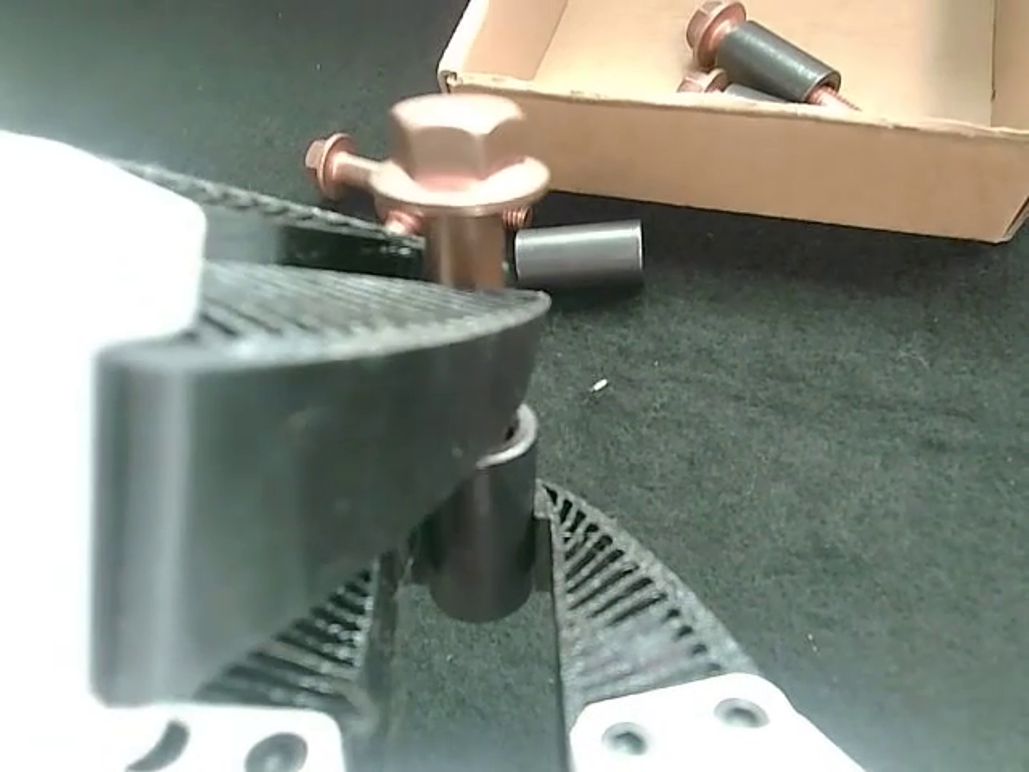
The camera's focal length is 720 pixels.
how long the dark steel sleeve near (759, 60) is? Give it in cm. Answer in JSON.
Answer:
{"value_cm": 3.3}
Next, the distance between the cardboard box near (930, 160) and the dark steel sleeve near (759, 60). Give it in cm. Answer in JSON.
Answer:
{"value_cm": 6.4}
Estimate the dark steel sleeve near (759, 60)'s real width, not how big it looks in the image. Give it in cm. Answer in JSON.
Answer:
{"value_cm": 1.6}
